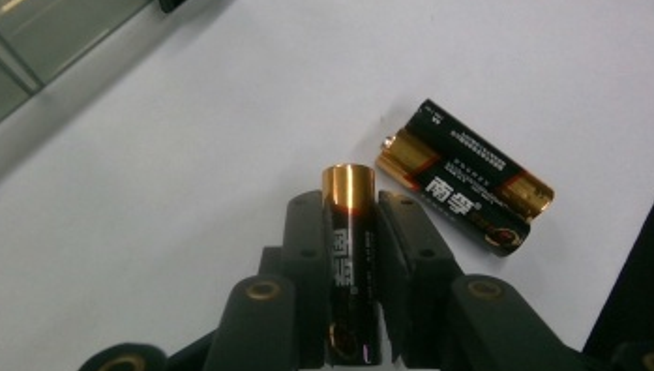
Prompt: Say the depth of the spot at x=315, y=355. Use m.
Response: 0.075 m

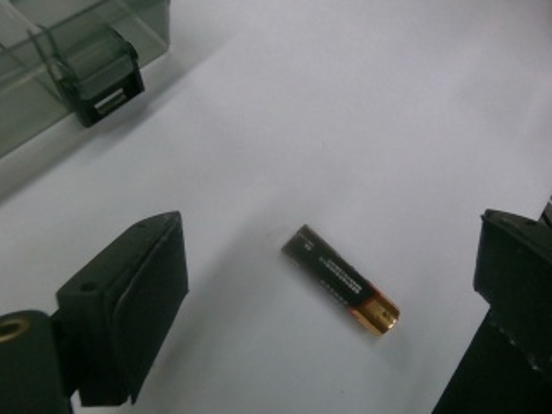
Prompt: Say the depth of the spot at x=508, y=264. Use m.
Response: 0.082 m

